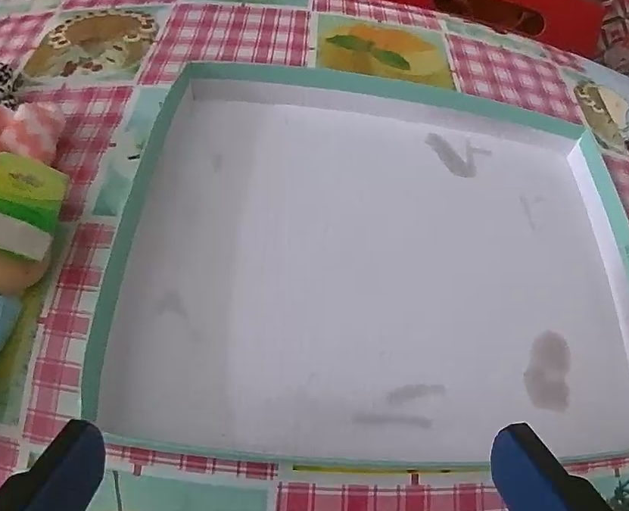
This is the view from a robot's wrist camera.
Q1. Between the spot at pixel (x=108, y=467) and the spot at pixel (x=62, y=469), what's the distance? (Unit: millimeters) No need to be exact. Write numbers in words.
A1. One hundred seventeen millimetres

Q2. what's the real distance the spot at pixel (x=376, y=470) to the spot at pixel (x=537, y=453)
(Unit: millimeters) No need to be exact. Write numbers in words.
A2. One hundred fourteen millimetres

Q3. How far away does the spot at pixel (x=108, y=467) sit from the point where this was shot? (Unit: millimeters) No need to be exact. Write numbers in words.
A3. One hundred seventy-three millimetres

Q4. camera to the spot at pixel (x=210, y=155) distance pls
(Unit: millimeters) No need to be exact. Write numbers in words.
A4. Two hundred sixty-nine millimetres

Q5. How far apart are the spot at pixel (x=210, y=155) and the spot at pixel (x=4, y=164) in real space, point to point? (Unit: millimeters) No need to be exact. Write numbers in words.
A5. One hundred twenty-one millimetres

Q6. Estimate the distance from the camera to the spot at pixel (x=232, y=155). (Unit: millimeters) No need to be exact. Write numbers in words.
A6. Two hundred seventy-one millimetres

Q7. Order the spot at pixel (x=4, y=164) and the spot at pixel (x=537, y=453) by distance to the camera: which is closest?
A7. The spot at pixel (x=537, y=453)

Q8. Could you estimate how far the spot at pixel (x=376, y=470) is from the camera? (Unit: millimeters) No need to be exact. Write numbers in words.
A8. One hundred eighty-four millimetres

